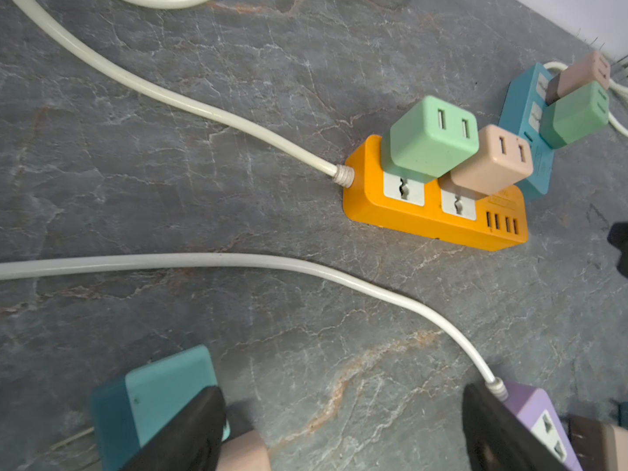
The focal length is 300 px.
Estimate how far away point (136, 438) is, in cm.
11.7
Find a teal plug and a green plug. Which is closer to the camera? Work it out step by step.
Teal plug: pixel (430, 139), depth ≈ 16.0 cm
Green plug: pixel (576, 116), depth ≈ 26.5 cm
Depths: 16.0 < 26.5
Answer: teal plug
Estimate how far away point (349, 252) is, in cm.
20.7
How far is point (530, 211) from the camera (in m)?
0.309
